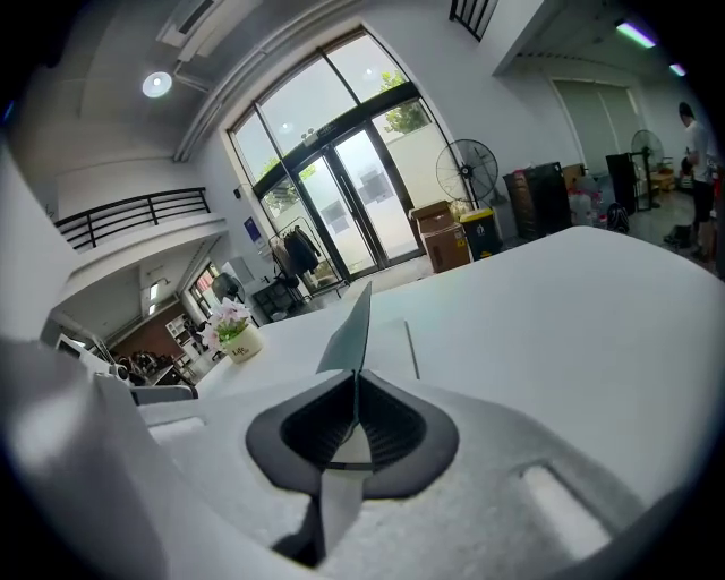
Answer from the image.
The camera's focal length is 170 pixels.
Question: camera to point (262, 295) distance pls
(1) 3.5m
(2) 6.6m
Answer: 1

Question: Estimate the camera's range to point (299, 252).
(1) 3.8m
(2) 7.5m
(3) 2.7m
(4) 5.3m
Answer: 3

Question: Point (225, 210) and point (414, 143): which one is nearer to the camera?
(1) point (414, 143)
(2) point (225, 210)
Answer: 1

